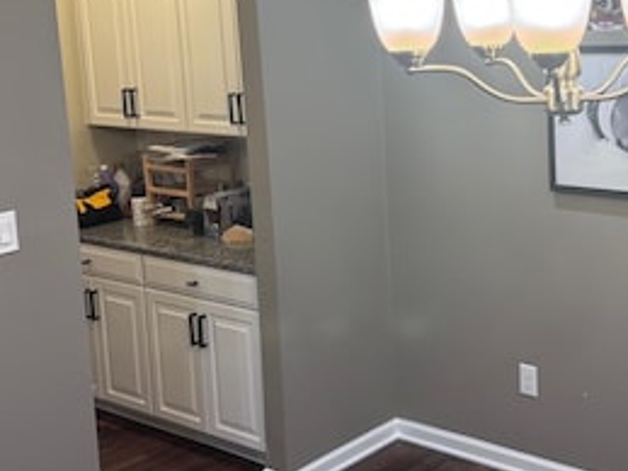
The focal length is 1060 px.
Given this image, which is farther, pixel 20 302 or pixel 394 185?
pixel 394 185

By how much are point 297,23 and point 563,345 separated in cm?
152

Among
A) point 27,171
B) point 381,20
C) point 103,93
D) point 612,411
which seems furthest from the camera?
point 103,93

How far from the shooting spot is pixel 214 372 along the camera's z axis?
14.1 feet

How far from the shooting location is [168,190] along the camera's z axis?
4733 mm

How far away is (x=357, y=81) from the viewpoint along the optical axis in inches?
161

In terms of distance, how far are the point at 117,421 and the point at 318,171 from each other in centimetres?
163

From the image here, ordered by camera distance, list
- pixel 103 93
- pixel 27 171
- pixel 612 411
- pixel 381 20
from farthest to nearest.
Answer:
pixel 103 93, pixel 612 411, pixel 27 171, pixel 381 20

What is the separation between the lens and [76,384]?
3.38 metres

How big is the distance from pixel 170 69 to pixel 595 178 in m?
1.88

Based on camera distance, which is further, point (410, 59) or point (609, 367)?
point (609, 367)

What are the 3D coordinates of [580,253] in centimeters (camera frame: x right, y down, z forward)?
(95, 6, 371)

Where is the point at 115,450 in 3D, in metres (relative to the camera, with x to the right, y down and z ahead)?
(-0.82, 0.88, 4.58)

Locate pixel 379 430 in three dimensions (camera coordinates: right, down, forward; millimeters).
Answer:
(275, 797, 4419)

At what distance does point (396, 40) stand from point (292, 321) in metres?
2.29

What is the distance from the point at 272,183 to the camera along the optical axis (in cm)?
385

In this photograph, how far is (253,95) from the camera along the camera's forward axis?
3794 mm

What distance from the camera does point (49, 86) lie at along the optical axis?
3178mm

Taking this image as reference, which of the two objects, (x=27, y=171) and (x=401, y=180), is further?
(x=401, y=180)

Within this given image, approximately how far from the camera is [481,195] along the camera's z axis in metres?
3.95

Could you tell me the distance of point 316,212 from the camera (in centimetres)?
402

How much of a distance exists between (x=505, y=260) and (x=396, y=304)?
0.59m

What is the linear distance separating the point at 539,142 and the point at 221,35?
4.40 ft
